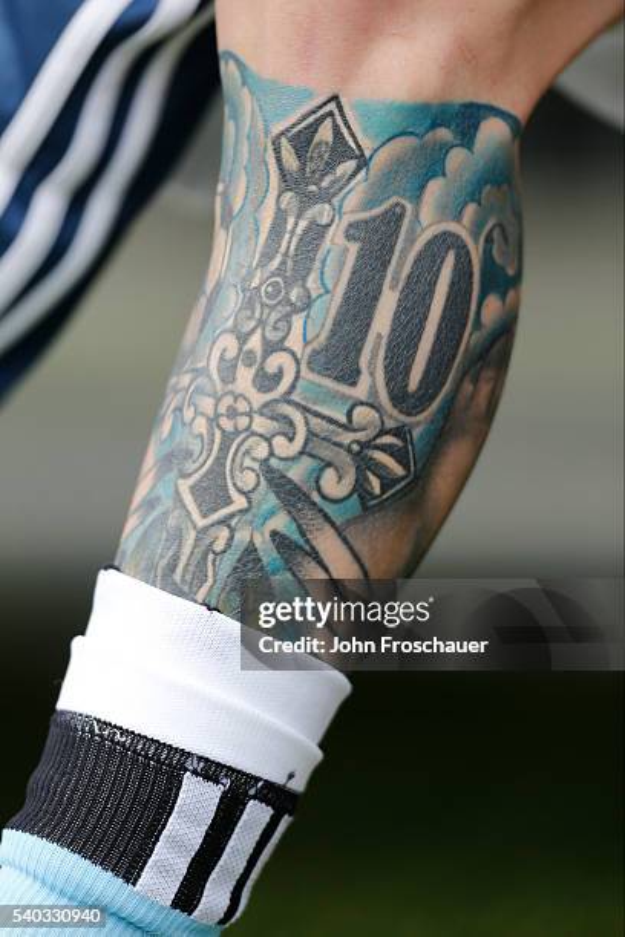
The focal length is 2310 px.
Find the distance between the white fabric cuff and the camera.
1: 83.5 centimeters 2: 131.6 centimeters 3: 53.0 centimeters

1

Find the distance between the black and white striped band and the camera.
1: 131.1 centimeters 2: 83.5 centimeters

2

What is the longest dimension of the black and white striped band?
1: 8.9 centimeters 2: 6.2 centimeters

1

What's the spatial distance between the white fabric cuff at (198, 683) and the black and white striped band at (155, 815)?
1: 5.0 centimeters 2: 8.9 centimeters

1

